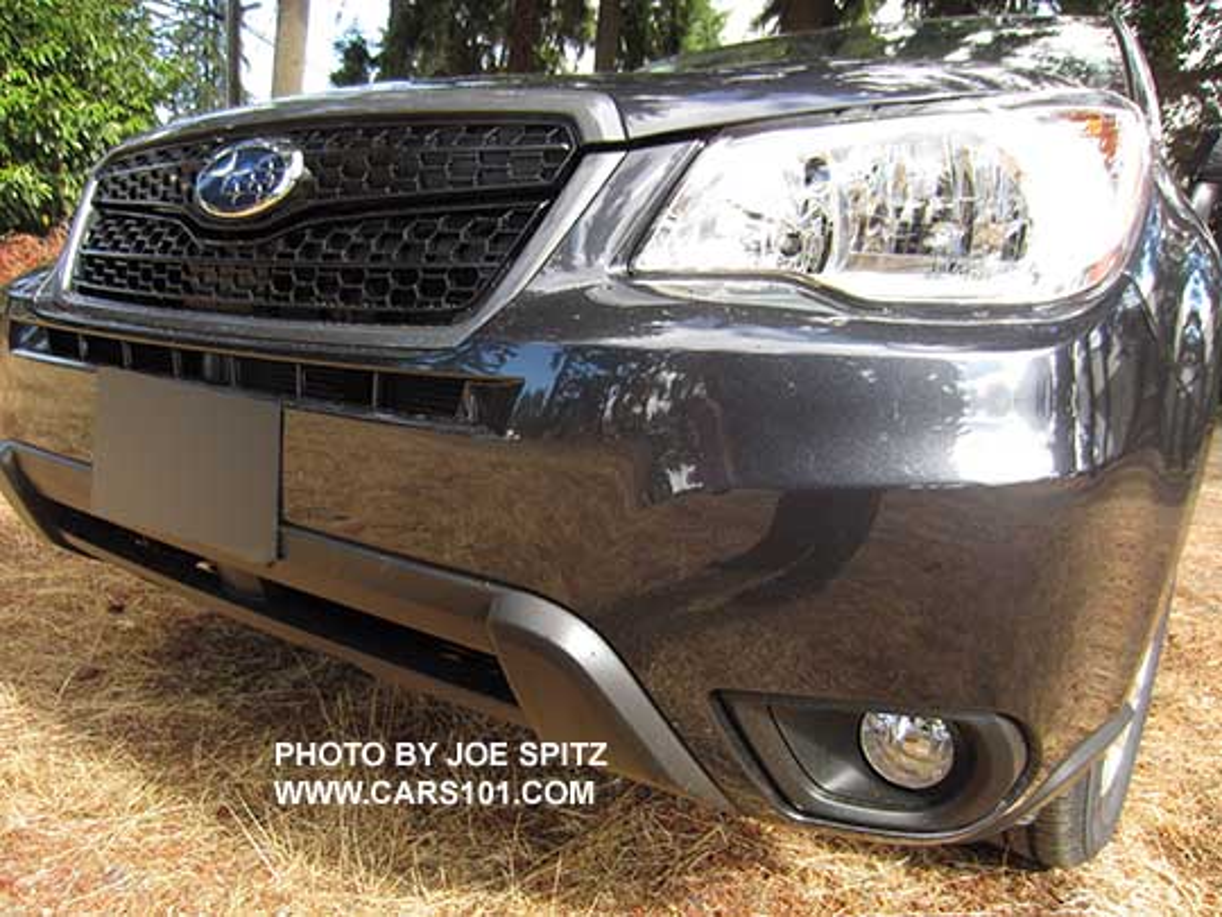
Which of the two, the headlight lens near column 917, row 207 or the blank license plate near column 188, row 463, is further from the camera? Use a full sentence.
Of the headlight lens near column 917, row 207 and the blank license plate near column 188, row 463, the one farther from the camera is the blank license plate.

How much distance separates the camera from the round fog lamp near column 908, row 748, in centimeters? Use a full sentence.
From where the picture was taken, the round fog lamp near column 908, row 748 is about 139.5 centimeters away.

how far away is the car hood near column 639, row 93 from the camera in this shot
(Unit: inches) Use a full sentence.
The estimated depth of the car hood near column 639, row 93 from the camera is 59.8 inches.

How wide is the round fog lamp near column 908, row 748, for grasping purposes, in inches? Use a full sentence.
The breadth of the round fog lamp near column 908, row 748 is about 4.1 inches.

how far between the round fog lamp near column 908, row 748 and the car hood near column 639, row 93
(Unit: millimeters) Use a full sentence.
Measured in 3D, the distance from the round fog lamp near column 908, row 748 to the car hood near column 639, row 93 is 796 millimeters.

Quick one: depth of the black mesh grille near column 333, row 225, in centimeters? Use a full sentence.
From the lens, the black mesh grille near column 333, row 225 is about 160.2 centimeters away.

